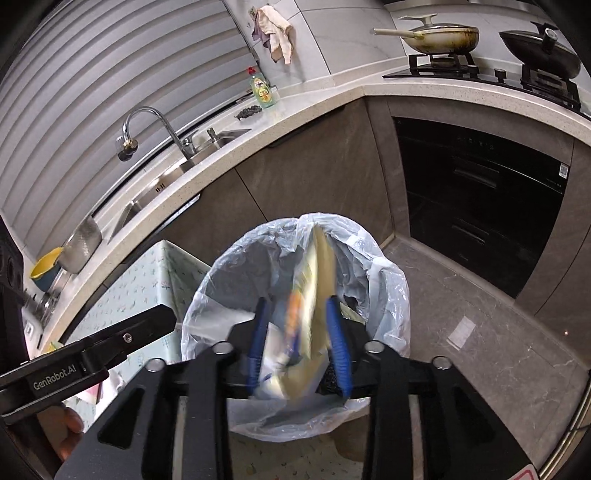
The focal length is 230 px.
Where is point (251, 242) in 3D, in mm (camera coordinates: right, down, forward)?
(-60, -8, 299)

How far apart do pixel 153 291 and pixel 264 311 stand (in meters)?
0.340

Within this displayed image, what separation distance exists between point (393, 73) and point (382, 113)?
18.1cm

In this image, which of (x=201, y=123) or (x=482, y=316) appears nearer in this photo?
(x=482, y=316)

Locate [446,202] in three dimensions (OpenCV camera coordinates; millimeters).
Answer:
(534, -164, 685)

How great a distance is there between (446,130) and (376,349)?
2.252ft

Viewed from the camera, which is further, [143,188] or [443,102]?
[143,188]

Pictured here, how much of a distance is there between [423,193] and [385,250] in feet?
1.342

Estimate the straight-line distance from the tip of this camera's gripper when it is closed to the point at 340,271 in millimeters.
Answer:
211

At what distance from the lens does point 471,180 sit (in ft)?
1.730

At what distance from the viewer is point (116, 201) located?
0.827 m

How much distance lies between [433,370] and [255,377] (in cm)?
6.2

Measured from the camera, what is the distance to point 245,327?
0.092 m

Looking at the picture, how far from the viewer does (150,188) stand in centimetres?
85.3

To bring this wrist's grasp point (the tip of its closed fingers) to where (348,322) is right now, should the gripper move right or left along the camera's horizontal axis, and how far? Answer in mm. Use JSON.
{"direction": "right", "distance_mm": 22}

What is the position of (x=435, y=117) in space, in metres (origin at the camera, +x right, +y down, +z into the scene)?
(0.396, -0.373, 0.487)

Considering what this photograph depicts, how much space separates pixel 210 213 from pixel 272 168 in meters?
0.210

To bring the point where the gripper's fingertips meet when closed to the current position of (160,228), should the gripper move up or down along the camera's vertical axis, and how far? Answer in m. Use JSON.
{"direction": "up", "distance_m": 0.088}

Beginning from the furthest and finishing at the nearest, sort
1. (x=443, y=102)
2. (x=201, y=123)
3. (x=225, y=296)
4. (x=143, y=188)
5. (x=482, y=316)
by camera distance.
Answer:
1. (x=201, y=123)
2. (x=143, y=188)
3. (x=482, y=316)
4. (x=443, y=102)
5. (x=225, y=296)

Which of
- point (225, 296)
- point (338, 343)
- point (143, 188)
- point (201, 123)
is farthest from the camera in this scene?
point (201, 123)

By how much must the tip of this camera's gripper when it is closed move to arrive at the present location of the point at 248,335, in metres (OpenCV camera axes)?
(-0.021, -0.002, -0.043)

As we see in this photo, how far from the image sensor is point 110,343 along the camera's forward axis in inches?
3.13

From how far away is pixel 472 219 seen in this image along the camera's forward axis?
617 mm

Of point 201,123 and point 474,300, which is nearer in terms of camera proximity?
point 474,300

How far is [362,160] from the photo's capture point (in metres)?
0.767

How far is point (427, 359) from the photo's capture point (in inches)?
27.32

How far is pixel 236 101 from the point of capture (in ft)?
3.227
